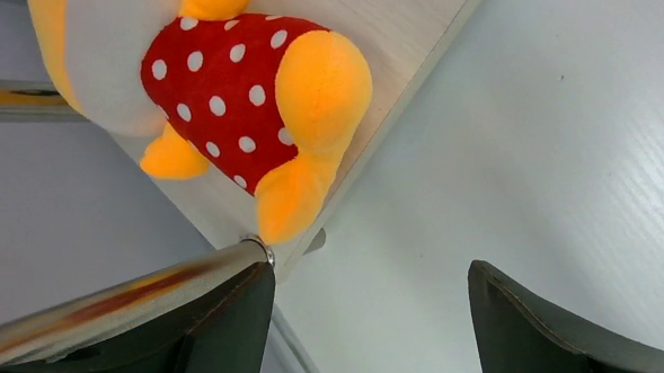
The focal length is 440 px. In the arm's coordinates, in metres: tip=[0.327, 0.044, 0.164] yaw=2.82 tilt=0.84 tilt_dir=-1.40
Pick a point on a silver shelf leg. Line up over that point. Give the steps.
Silver shelf leg: at (124, 295)
Spot straight below the gripper: (479, 215)
Gap right in the picture ~ -0.114 m
Gap up in the picture ~ -0.021 m
Picture right, in the arm's axes = (cos(yaw), sin(yaw)) = (cos(2.82), sin(2.82)) = (-0.949, 0.316)
Picture up, in the arm's axes = (-sin(yaw), cos(yaw)) = (-0.316, -0.949)
Move = gap right * picture right + gap up * picture up = -0.114 * (-0.949, 0.316) + (-0.021) * (-0.316, -0.949) = (0.115, -0.016) m
New position = tip + move = (0.327, 0.044) + (0.115, -0.016) = (0.442, 0.028) m
Length of the move = sqrt(0.115**2 + (-0.016)**2) = 0.116 m
Already lined up (within 0.02 m)? 0.116 >= 0.02, so no
